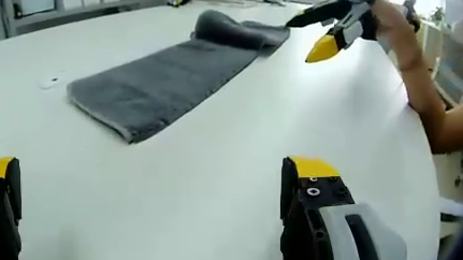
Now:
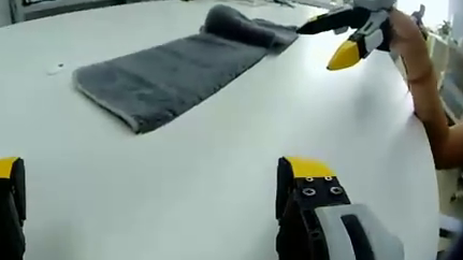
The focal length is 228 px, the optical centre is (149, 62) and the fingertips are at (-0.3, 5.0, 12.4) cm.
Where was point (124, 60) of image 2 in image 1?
[117, 71]
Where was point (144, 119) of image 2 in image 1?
[137, 130]
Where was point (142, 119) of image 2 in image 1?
[135, 130]
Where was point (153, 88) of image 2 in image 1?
[145, 97]
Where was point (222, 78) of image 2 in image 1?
[214, 84]
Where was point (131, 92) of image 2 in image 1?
[125, 102]
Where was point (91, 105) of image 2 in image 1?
[85, 118]
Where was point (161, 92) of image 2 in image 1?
[154, 101]
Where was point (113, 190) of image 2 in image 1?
[110, 199]
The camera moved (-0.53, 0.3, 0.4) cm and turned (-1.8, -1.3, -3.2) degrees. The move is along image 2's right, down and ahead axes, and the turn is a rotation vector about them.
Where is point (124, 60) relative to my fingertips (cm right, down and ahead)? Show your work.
Match in image 1: (117, 71)
Lens distortion: small
With the camera's turn undone = (117, 71) rotated by (1.8, 1.3, 3.2) degrees = (122, 62)
Shift in x = 122 - 124 = -2 px, too small to triangulate
Depth by eye ≈ 38.1 cm
Right of the camera = (x - centre x) × depth / focal length = (124 - 149) × 38.1 / 228 = -4.2 cm
Down from the camera = (y - centre y) × depth / focal length = (60 - 62) × 38.1 / 228 = -0.3 cm
From the fingertips = (right, down, depth) - fingertips = (-4.2, -0.3, 38.1) - (-0.3, 5.0, 12.4) = (-3.9, -5.3, 25.7) cm
Between the fingers? no
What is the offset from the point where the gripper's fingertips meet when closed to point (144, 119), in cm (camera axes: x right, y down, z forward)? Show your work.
Match in image 1: (137, 130)
Lens distortion: small
With the camera's turn undone = (137, 130) rotated by (1.8, 1.3, 3.2) degrees = (139, 122)
Shift in x = 139 - 144 = -5 px, too small to triangulate
Depth by eye ≈ 22.4 cm
Right of the camera ≈ -0.5 cm
Down from the camera ≈ 5.8 cm
From the fingertips = (right, down, depth) - fingertips = (-0.5, 5.8, 22.4) - (-0.3, 5.0, 12.4) = (-0.2, 0.8, 10.0) cm
Between the fingers? no
